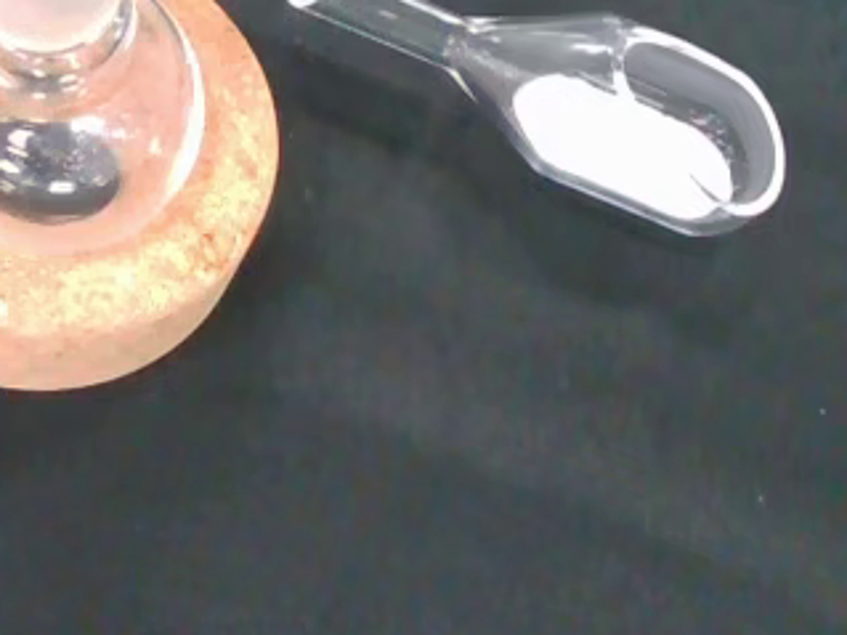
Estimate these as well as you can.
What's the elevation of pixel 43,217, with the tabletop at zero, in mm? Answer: about 28 mm
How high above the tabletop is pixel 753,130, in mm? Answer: about 15 mm
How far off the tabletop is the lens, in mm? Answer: about 273 mm
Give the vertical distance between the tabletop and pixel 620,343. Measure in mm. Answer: about 0 mm
